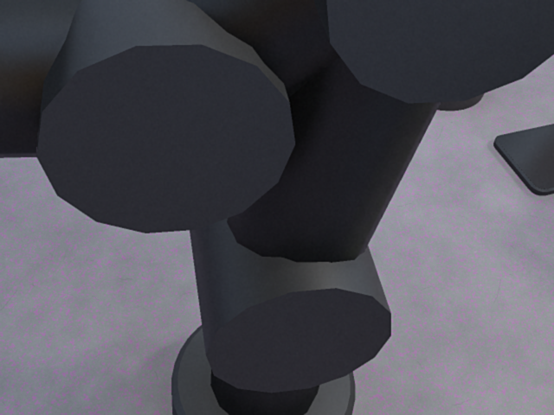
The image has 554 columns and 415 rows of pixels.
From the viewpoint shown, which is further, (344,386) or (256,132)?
(344,386)

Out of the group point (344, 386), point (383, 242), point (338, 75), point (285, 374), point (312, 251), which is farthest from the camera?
point (383, 242)

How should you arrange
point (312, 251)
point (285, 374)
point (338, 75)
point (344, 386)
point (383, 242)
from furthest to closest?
point (383, 242) → point (344, 386) → point (285, 374) → point (312, 251) → point (338, 75)

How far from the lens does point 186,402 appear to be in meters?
0.433

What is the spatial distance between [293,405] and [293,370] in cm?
6.9

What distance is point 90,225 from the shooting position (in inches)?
22.24

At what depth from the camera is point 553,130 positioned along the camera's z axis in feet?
2.240

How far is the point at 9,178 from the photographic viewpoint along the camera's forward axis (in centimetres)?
59.1

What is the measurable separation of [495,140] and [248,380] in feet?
1.349

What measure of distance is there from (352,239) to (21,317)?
0.293 metres

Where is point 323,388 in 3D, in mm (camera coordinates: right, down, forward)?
(29, 112, 448)

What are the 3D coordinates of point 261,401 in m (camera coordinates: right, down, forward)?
(-0.008, 0.108, 0.402)

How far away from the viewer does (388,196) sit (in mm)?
301

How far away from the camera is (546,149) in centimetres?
66.4

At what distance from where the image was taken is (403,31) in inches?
8.33

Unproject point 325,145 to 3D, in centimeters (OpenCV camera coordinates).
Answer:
(1.8, -2.3, 26.7)

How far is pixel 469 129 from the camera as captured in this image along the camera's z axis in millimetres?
686

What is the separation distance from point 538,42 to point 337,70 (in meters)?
0.065

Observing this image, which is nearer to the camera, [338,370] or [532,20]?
[532,20]

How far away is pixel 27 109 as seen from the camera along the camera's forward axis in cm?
24.0

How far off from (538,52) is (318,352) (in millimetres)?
176

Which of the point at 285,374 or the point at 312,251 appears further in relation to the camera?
the point at 285,374

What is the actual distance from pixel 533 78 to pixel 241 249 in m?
0.537
